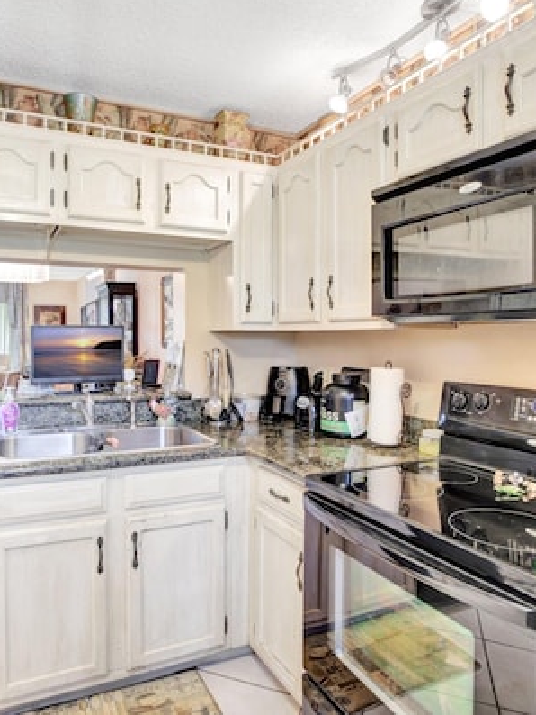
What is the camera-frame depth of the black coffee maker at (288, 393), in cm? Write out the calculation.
Edge pixels: (285, 365), (285, 420)
Actual span parallel to the image plane: about 28.3 cm
Apparent span = 420 - 365 = 55 px
Focal length: about 510 px
Depth = focal length * actual span / apparent span = 510 * 28.3 / 55 = 262.4 cm
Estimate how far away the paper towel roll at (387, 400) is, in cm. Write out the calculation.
Edge pixels: (387, 364), (384, 446)
Actual span parallel to the image plane: about 31.7 cm
Apparent span = sqrt((387 - 384)^2 + (446 - 364)^2) = 82 px
Depth = focal length * actual span / apparent span = 510 * 31.7 / 82 = 197.2 cm
